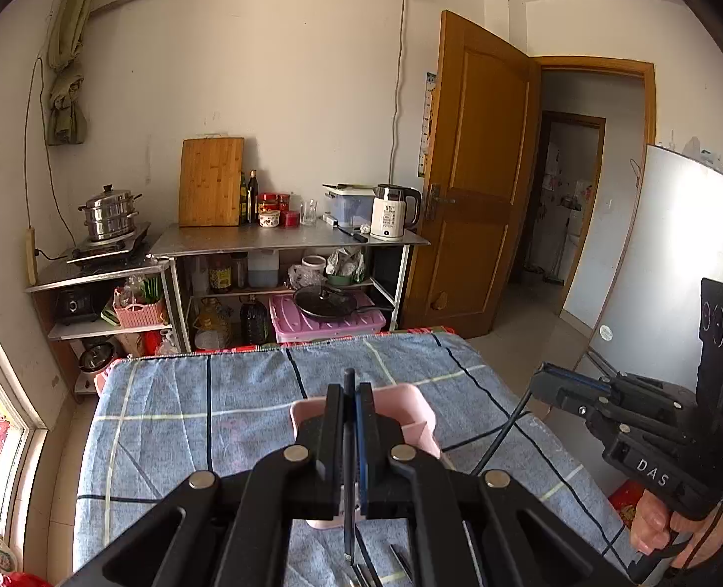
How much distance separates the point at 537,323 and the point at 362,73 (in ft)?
7.826

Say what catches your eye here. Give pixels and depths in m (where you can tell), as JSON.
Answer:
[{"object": "dark chopstick", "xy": [348, 469]}, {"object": "pink utensil holder", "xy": [414, 414], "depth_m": 0.338}, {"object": "wooden door", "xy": [476, 181], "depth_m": 1.485}, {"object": "table", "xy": [193, 419], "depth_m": 0.401}, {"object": "fridge", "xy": [659, 251]}]

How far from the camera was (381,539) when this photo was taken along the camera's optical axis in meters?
0.278

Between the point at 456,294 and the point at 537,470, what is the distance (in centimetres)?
147.9

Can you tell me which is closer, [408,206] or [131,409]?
[131,409]

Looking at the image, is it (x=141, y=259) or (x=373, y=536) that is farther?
(x=141, y=259)

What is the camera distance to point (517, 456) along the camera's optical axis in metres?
0.399

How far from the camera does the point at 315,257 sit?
1.662 meters

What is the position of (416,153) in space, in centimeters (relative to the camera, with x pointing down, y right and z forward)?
(-83.8, 33.6, 167.9)

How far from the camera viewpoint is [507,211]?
167.0cm

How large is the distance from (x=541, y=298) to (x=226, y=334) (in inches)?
121.62

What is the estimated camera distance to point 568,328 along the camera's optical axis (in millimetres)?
2406

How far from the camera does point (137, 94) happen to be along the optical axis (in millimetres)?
942

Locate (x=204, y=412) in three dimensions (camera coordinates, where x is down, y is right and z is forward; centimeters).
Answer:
(19.0, -25.4, 41.9)

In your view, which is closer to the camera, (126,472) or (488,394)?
(126,472)

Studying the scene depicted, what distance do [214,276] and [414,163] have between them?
129.3cm

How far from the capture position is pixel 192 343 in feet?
4.136

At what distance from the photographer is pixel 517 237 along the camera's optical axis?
70.78 inches
